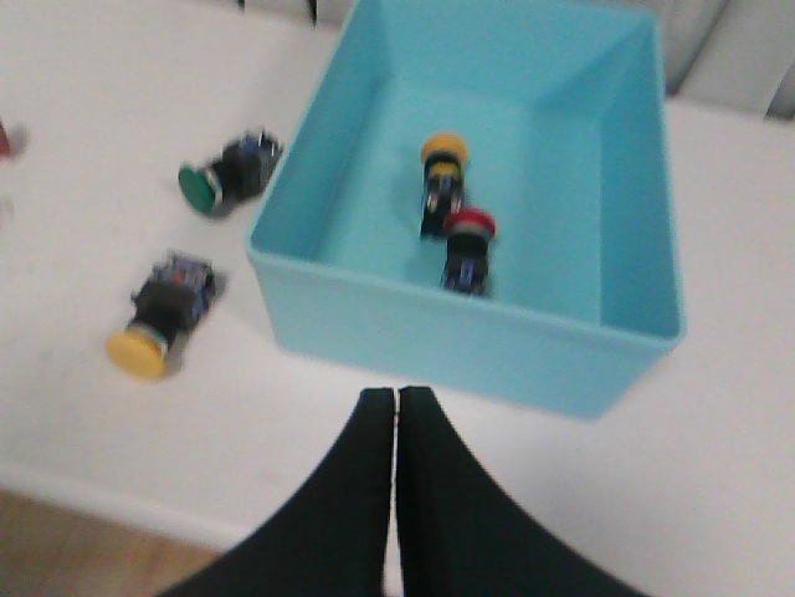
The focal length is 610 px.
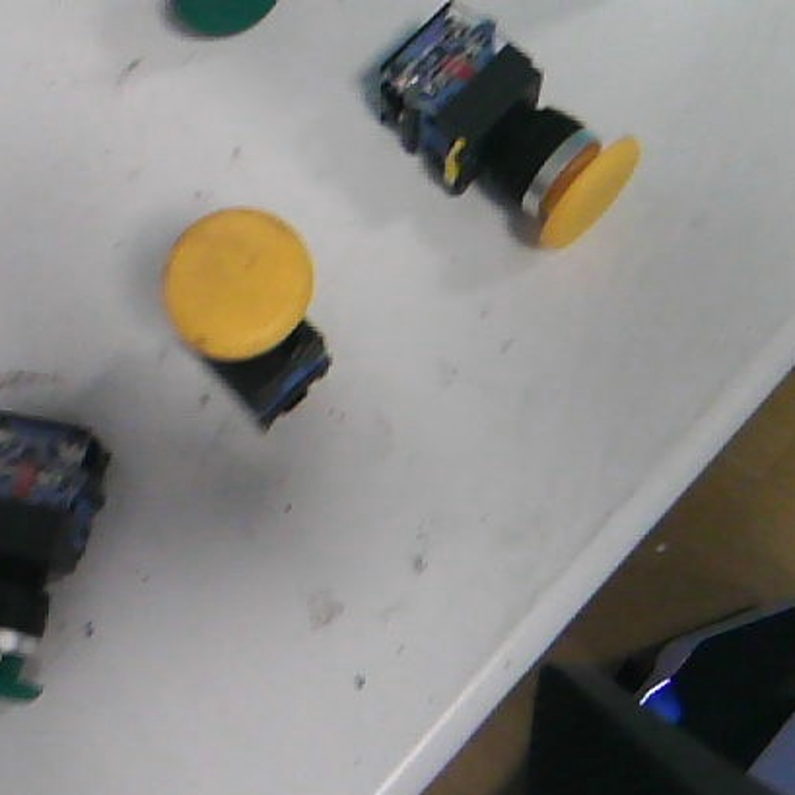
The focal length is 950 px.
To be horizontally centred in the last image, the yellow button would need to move right.
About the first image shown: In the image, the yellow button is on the left.
